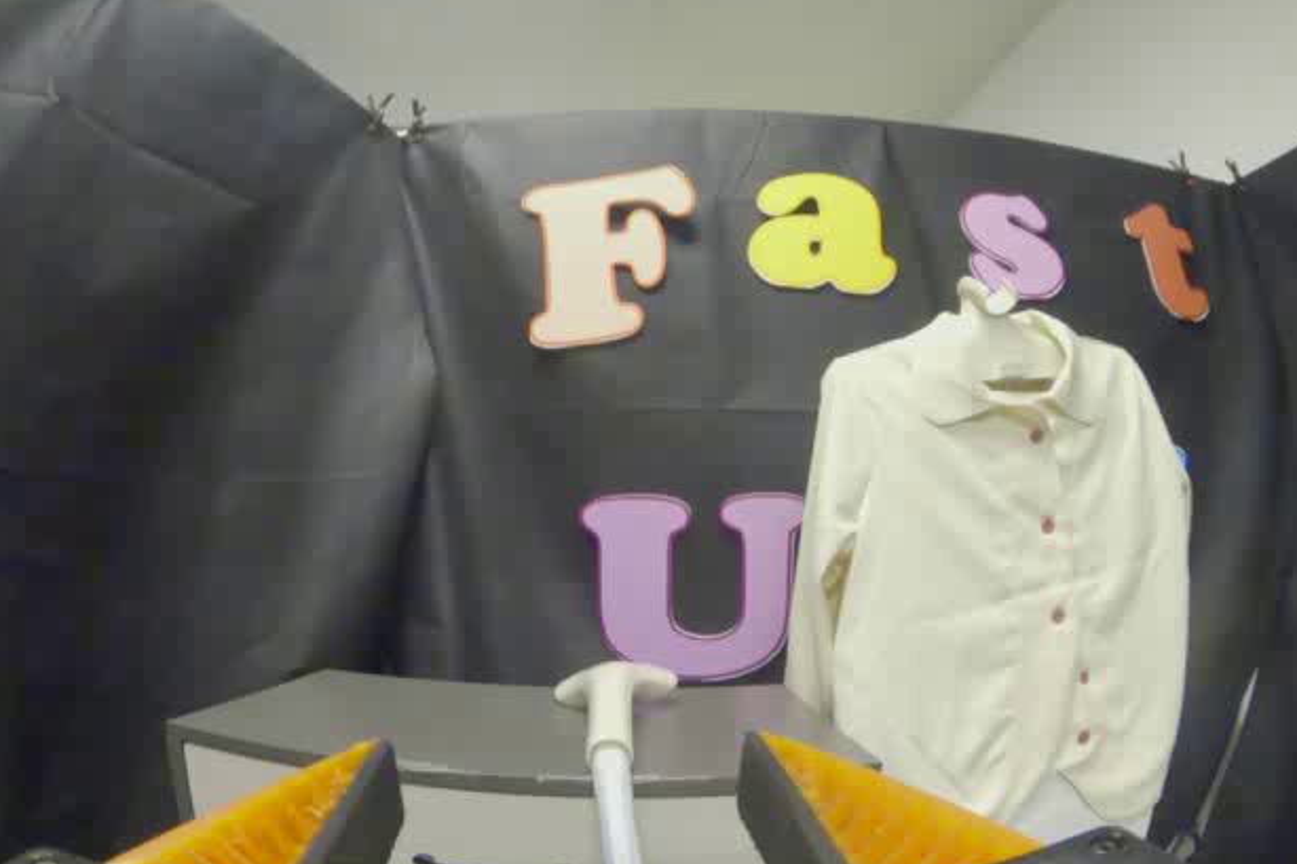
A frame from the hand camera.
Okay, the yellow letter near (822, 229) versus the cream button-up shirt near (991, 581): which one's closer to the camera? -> cream button-up shirt
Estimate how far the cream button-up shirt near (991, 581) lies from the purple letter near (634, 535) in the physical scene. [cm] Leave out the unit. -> 49.3
